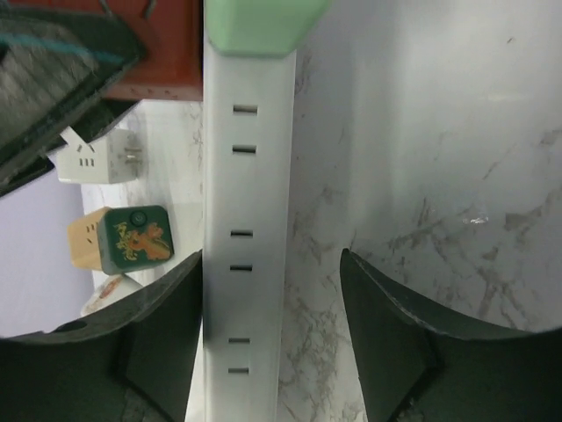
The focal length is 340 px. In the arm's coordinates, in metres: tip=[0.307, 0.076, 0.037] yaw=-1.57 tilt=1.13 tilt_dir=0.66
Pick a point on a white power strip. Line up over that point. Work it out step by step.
White power strip: pixel (248, 91)
Where the gripper would land: (321, 252)
Offset right in the picture ≈ 0.024 m (measured in the arm's xy plane; from this camera angle, the point appears left of the landing spot)
Offset up in the picture ≈ 0.061 m
Picture right, in the arm's axes = (cos(yaw), sin(yaw)) = (cos(-1.57), sin(-1.57)) = (0.001, -1.000)
Picture up, in the arm's axes = (-sin(yaw), cos(yaw)) = (1.000, 0.001)
Move = offset right * picture right + offset up * picture up = 0.024 * (0.001, -1.000) + 0.061 * (1.000, 0.001) = (0.061, -0.024) m
New position = tip + move = (0.307, 0.076) + (0.061, -0.024) = (0.368, 0.052) m
Distance to move = sqrt(0.061^2 + (-0.024)^2) = 0.066 m
Already lined up (within 0.02 m)? 0.066 >= 0.02, so no
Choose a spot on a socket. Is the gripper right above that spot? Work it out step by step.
Socket: pixel (82, 230)
Where the gripper would land: (321, 252)
Offset right in the picture ≈ -0.323 m
Offset up in the picture ≈ -0.015 m (measured in the arm's xy plane; from this camera angle, the point appears above the landing spot)
Picture right, in the arm's axes = (cos(yaw), sin(yaw)) = (cos(-1.57), sin(-1.57)) = (0.001, -1.000)
Picture up, in the arm's axes = (-sin(yaw), cos(yaw)) = (1.000, 0.001)
Move = offset right * picture right + offset up * picture up = -0.323 * (0.001, -1.000) + (-0.015) * (1.000, 0.001) = (-0.015, 0.323) m
New position = tip + move = (0.307, 0.076) + (-0.015, 0.323) = (0.292, 0.399) m
Distance to move = sqrt((-0.015)^2 + 0.323^2) = 0.323 m
Lined up (within 0.02 m)? 0.323 >= 0.02, so no
